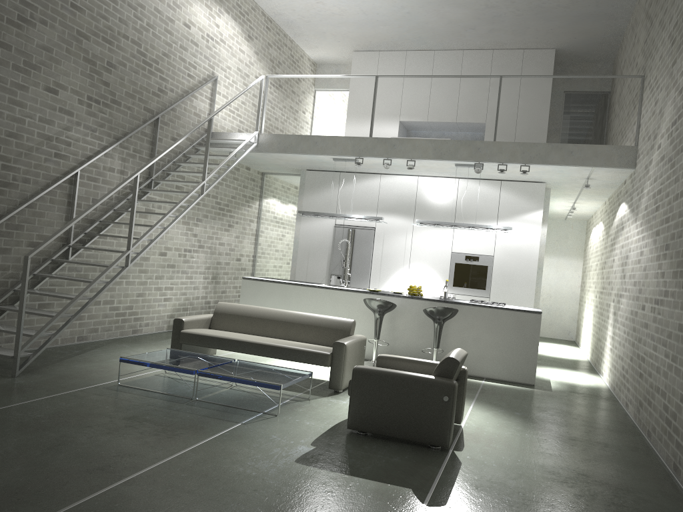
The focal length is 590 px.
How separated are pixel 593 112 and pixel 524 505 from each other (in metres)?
10.6

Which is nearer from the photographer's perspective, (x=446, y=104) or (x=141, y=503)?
(x=141, y=503)

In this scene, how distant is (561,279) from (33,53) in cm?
1254

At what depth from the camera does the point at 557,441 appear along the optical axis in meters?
5.17

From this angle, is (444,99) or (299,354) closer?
(299,354)

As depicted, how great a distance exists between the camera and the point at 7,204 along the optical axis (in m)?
6.26

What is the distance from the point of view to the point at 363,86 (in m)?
12.9

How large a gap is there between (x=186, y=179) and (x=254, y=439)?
593cm

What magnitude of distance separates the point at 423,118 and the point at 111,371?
858 centimetres

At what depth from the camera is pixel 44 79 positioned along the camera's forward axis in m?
6.56

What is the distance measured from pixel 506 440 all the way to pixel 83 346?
16.9 ft

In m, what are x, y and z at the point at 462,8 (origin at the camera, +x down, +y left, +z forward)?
(-4.34, -2.12, 10.35)

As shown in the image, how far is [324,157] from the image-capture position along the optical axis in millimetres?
9420

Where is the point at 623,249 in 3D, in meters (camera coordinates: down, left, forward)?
(-0.09, -3.93, 8.25)

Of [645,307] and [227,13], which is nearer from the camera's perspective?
[645,307]

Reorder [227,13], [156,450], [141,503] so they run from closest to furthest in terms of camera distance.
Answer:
1. [141,503]
2. [156,450]
3. [227,13]

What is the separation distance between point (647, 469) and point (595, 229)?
8701 millimetres

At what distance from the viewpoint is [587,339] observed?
11741mm

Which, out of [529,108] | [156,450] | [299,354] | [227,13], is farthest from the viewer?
[529,108]

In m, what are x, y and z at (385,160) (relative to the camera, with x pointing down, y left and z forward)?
(-1.48, -0.69, 9.15)

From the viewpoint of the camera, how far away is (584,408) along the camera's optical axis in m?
6.68

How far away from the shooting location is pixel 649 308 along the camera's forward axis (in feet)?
19.9

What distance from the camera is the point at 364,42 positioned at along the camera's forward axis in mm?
12409
